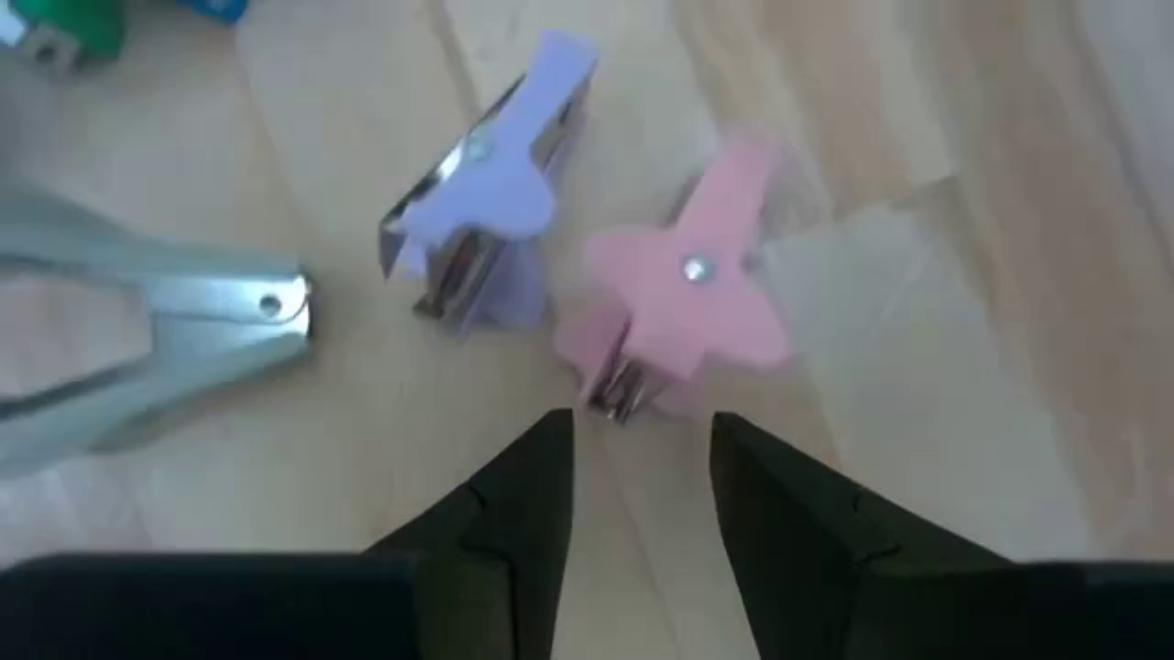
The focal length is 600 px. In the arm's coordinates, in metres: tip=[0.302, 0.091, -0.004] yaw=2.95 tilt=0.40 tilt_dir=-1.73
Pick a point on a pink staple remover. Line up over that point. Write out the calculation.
Pink staple remover: pixel (686, 310)
Where the gripper would land: (641, 427)
Offset right in the image ≈ 0.003 m
Offset up in the image ≈ 0.021 m
Image right, in the arm's axes = (cos(yaw), sin(yaw)) = (cos(2.95), sin(2.95)) = (-0.982, 0.190)
Image up, in the arm's axes = (-sin(yaw), cos(yaw)) = (-0.190, -0.982)
Move = offset right · image right + offset up · image up = 0.003 · (-0.982, 0.190) + 0.021 · (-0.190, -0.982) = (-0.007, -0.020) m
Goal = tip + move = (0.302, 0.091) + (-0.007, -0.020) = (0.295, 0.071) m
Distance to move = √((-0.007)² + (-0.020)²) = 0.021 m
Already lined up (within 0.02 m)? 0.021 ≥ 0.02, so no
